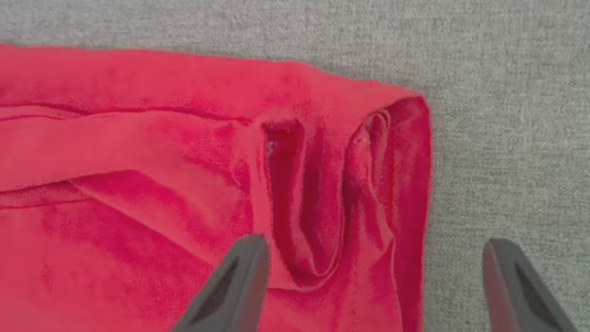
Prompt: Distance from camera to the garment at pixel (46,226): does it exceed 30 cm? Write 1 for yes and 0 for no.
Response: 0

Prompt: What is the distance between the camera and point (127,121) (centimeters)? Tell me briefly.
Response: About 17.2 cm.

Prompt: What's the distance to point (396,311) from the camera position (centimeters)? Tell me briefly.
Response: I'd say 13.8 cm.

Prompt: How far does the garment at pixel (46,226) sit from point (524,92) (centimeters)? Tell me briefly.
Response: Around 15.9 cm.

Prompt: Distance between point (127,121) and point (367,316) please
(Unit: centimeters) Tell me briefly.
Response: Around 9.3 cm.

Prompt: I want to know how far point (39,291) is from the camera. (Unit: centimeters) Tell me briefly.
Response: Roughly 19.0 cm.

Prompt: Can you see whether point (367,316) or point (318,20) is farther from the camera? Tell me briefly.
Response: That would be point (318,20).

